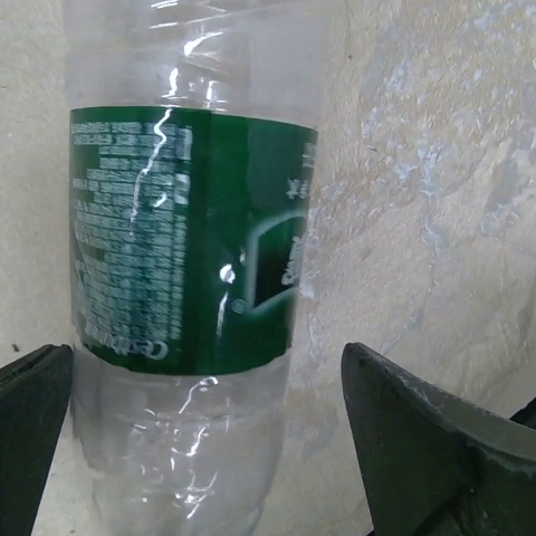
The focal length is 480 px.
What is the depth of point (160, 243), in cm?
9.7
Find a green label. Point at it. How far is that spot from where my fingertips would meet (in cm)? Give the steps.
Where the fingertips would meet: pixel (206, 351), depth ≈ 14.8 cm
Green label: pixel (192, 178), depth ≈ 9.4 cm
Ahead = object depth − fingertip depth = 9.4 − 14.8 = -5.4 cm
Right of the fingertips ≈ 0.0 cm
Down from the fingertips ≈ -4.2 cm
Distance = √(ahead² + right² + down²) = √((-5.4)² + 0.0² + (-4.2)²) = 6.8 cm
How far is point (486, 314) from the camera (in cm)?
19.9
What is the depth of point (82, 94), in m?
0.14
